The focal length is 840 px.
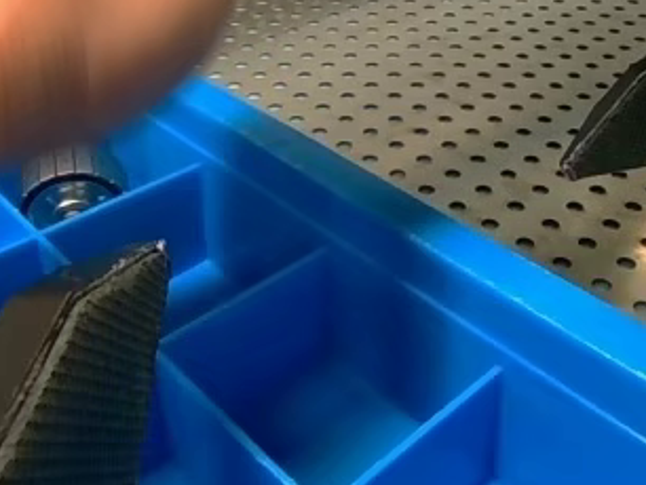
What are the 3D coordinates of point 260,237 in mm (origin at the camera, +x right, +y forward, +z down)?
(-19, 265, -2)

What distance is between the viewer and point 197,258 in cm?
29.2

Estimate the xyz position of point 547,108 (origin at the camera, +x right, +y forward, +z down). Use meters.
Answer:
(0.105, 0.377, -0.062)

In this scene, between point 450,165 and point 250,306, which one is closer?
point 250,306

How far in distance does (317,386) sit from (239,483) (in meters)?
0.054

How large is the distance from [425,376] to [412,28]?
282mm

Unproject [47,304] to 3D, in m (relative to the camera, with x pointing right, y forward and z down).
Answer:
(-0.026, 0.081, 0.006)

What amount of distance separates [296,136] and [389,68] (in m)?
0.182

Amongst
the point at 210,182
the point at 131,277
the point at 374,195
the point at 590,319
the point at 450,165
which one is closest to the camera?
the point at 131,277

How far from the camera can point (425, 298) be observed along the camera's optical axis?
0.212 meters

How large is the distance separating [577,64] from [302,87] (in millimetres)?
141

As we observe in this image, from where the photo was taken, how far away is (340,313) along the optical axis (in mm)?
246

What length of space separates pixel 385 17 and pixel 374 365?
0.283 metres

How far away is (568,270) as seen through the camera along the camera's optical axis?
0.286m

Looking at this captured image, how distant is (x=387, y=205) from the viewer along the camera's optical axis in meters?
0.219

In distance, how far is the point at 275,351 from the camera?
0.794 feet

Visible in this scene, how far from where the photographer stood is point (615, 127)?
0.193 metres

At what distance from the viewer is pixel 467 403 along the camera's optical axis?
0.638 ft

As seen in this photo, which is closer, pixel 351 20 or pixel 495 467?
pixel 495 467

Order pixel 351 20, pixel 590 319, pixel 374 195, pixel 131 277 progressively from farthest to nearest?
pixel 351 20
pixel 374 195
pixel 590 319
pixel 131 277

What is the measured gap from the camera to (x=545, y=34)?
44.6 centimetres

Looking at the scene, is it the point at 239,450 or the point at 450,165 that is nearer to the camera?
the point at 239,450

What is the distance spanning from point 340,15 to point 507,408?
324 millimetres
